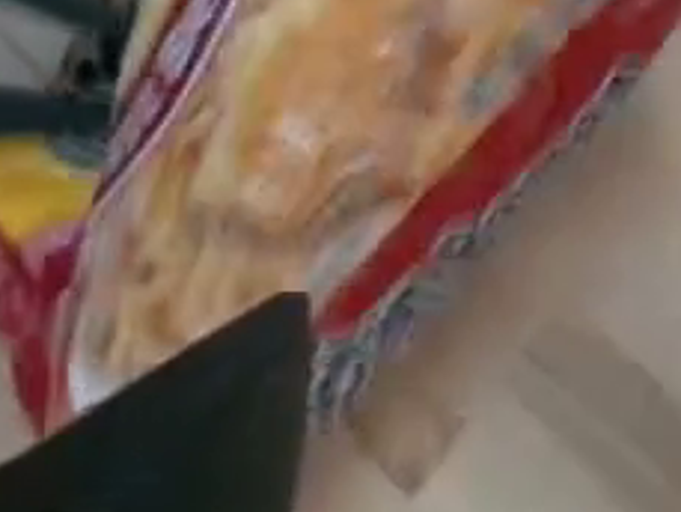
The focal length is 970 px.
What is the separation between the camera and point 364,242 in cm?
13.7

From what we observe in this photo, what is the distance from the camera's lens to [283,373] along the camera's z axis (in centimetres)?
9.6

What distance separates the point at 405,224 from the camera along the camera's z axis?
134mm

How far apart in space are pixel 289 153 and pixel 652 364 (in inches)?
2.45

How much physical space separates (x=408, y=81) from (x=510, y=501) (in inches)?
2.76

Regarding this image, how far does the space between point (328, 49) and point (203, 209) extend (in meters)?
0.031

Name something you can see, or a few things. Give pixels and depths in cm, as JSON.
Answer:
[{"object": "red Roast Beef packet", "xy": [385, 37], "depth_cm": 12.8}]

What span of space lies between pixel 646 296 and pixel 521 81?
1.67 inches

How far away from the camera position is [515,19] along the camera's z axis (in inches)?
4.69

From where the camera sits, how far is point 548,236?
0.507 feet

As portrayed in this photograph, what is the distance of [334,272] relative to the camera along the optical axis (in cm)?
14.0

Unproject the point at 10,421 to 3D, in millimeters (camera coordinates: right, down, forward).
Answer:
(-71, 36, 227)

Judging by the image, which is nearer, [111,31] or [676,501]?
[676,501]

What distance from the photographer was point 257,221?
0.465ft

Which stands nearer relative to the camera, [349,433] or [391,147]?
[391,147]

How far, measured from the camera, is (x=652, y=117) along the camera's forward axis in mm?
145

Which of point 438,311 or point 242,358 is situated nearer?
point 242,358

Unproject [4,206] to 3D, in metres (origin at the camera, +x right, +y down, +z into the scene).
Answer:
(-0.064, -0.010, 0.197)
